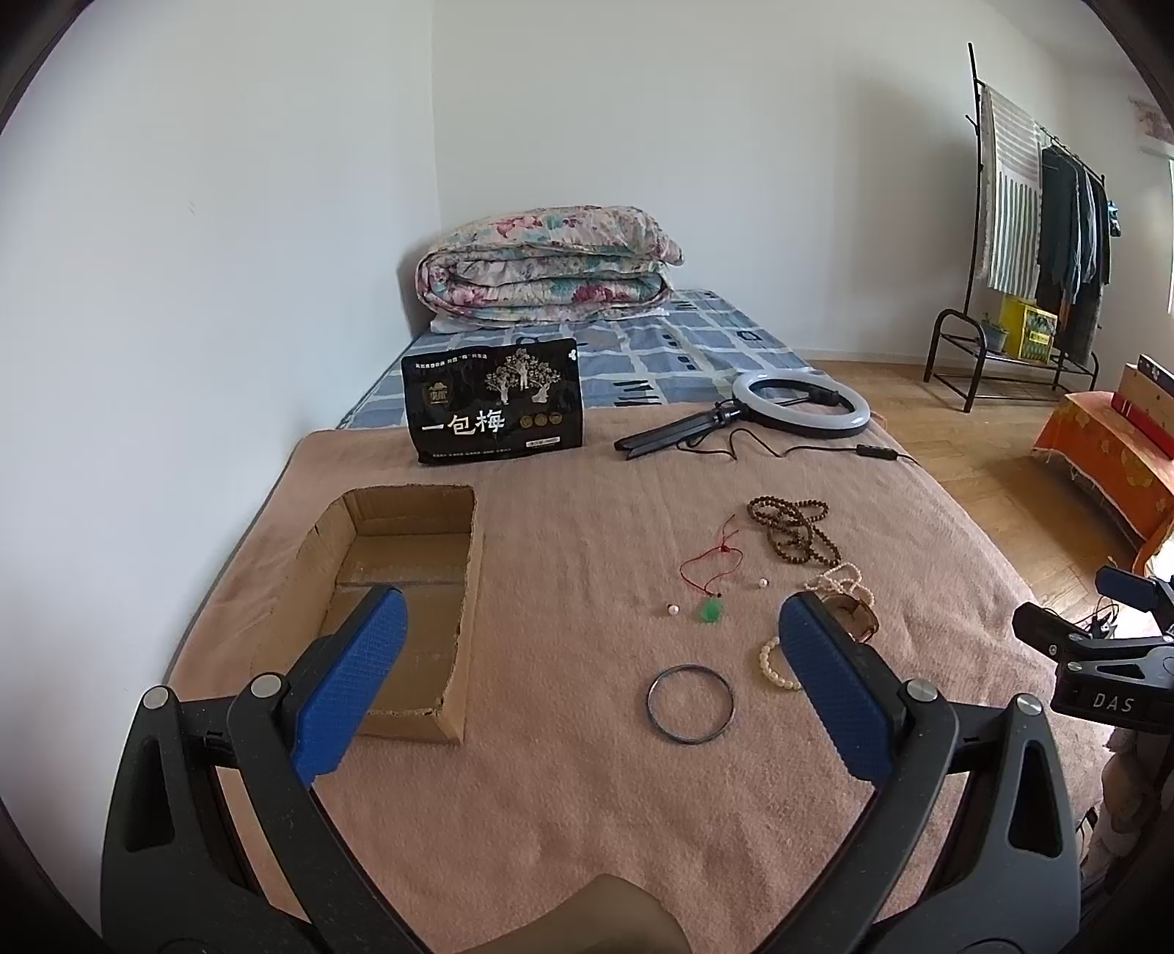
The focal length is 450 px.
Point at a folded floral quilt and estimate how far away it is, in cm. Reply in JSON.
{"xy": [547, 260], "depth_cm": 114.3}
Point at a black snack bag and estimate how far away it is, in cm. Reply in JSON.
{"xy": [494, 403], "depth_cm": 58.4}
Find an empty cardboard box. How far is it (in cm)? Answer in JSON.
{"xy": [431, 636], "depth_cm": 36.0}
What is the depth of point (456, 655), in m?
0.278
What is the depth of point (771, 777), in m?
0.244
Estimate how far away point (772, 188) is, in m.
1.440
